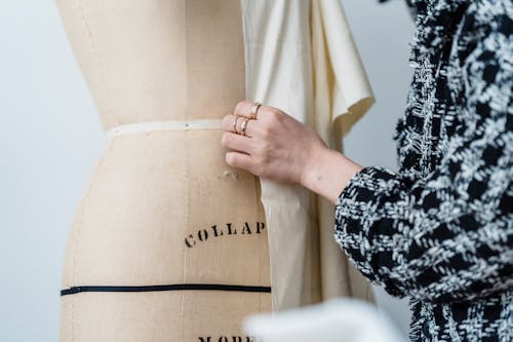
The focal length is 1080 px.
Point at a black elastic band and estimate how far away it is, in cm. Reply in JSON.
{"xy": [167, 288], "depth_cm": 146.1}
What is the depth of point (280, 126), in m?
1.492
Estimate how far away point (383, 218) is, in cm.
127.4
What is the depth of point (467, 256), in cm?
120.8
